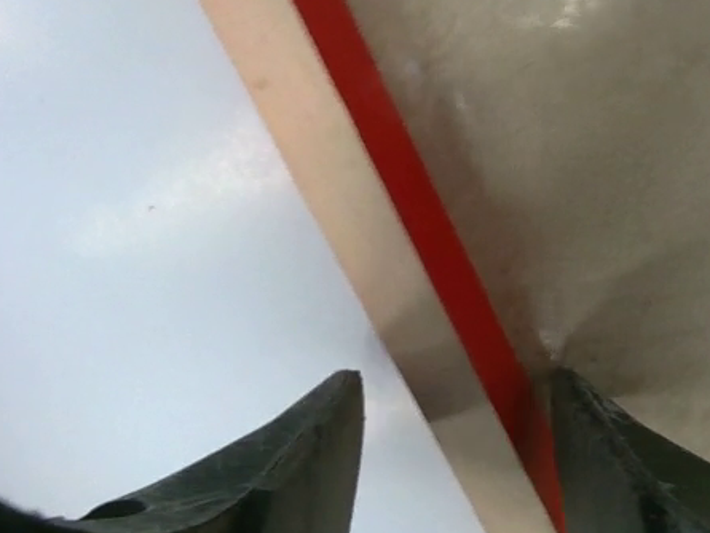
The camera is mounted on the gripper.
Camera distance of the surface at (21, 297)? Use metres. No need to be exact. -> Around 0.20 m.
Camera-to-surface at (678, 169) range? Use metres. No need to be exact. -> Around 0.12 m.
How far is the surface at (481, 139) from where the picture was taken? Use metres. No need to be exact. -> Around 0.13 m.
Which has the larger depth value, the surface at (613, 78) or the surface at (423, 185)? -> The surface at (423, 185).
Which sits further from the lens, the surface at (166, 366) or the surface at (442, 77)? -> The surface at (166, 366).
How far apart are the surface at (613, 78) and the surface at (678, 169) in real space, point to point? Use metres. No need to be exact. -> Around 0.02 m.
